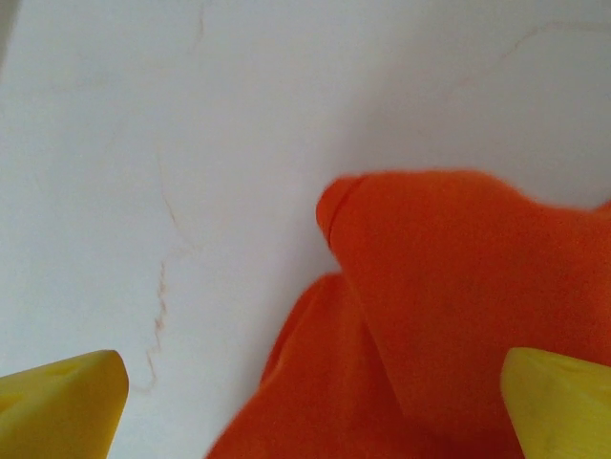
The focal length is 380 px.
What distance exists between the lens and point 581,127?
20.5 cm

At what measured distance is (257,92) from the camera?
255mm

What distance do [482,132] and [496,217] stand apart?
8.0cm

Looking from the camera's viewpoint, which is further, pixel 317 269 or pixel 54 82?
pixel 54 82

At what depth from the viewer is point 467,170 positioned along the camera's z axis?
0.216 metres

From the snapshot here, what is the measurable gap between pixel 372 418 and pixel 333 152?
0.496 feet

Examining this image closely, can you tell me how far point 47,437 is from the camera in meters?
0.069

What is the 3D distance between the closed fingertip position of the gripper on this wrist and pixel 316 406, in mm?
80

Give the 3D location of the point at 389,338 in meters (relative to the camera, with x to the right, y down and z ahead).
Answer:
(0.033, 0.044, 0.150)

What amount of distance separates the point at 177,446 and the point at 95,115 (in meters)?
0.243

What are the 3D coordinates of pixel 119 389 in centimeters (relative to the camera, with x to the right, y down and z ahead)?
(-4.6, 4.0, 9.3)

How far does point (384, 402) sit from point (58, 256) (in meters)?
0.252

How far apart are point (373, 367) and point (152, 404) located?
0.531ft

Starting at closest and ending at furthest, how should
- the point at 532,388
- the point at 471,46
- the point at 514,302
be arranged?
the point at 532,388 → the point at 514,302 → the point at 471,46

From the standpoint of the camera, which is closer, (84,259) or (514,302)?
(514,302)

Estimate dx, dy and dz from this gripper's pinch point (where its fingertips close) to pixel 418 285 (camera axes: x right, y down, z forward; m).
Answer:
(0.045, -0.012, 0.060)

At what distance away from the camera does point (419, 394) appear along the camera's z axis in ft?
0.467

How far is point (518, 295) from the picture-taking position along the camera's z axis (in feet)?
0.479

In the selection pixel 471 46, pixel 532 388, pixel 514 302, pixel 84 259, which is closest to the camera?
pixel 532 388

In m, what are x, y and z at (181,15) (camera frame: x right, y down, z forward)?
(-0.093, -0.160, 0.279)

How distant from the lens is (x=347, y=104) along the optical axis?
0.239 m

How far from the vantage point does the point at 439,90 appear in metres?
0.226

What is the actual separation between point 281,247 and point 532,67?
18.2 centimetres

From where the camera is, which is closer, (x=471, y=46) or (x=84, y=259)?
(x=471, y=46)

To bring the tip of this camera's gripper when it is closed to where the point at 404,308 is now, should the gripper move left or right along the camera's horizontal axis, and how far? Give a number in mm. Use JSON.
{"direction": "right", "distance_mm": 38}

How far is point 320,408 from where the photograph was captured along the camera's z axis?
0.527 ft

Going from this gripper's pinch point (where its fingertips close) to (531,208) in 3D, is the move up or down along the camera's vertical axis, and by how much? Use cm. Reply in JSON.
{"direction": "up", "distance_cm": 4.4}
